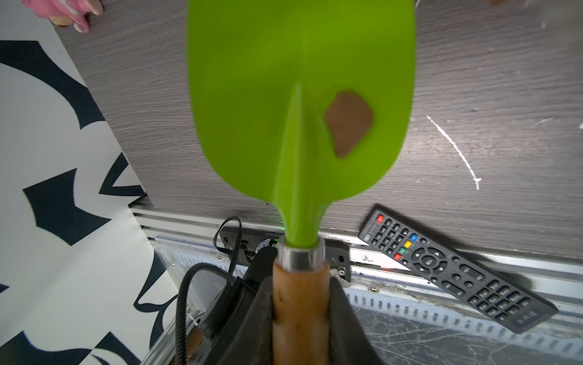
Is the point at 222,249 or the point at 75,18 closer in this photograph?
the point at 75,18

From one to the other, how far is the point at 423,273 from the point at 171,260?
451 mm

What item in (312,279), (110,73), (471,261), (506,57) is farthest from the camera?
(110,73)

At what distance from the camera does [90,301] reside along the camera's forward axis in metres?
0.337

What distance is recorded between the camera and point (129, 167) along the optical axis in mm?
375

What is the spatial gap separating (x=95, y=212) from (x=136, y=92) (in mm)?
224

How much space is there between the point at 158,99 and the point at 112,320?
0.396 metres

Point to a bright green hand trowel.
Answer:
(299, 95)

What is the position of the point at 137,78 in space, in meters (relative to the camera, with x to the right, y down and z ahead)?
(-0.184, -0.105, 0.234)

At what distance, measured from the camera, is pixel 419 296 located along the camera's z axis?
0.817 ft

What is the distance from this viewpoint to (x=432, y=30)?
5.42 inches

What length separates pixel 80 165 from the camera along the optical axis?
31.5cm

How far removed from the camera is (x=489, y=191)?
6.81 inches

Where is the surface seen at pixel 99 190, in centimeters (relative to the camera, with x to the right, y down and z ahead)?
(-33.0, 2.3, 33.8)

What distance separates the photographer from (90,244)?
0.331m

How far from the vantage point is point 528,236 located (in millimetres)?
180

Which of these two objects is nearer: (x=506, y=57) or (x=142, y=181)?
(x=506, y=57)

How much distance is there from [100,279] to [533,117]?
0.581 metres
